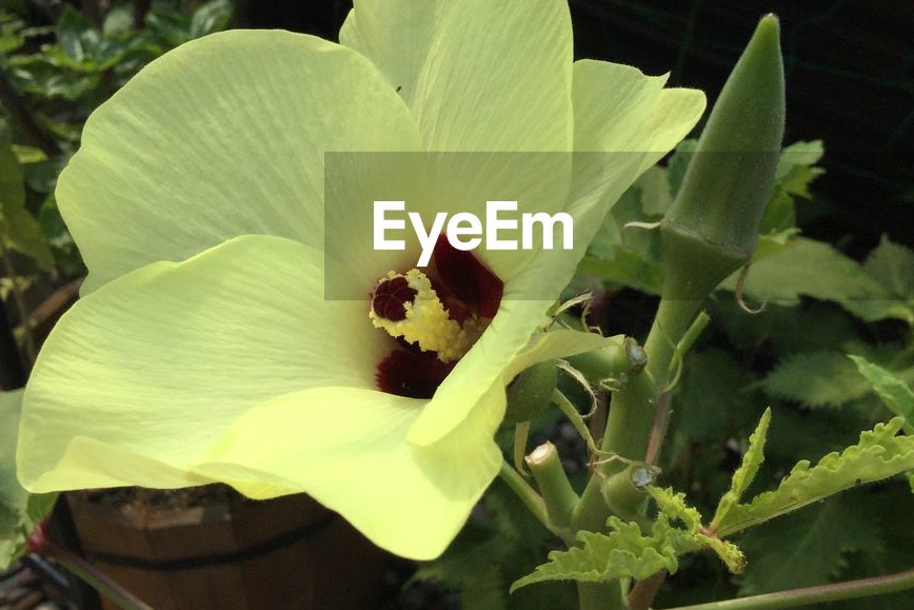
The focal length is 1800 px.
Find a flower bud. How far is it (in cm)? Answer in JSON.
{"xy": [729, 177], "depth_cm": 54.3}
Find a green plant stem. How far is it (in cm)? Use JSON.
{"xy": [790, 599], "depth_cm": 59.8}
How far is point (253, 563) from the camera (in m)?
1.11
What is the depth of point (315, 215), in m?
0.54
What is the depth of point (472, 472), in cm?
47.9
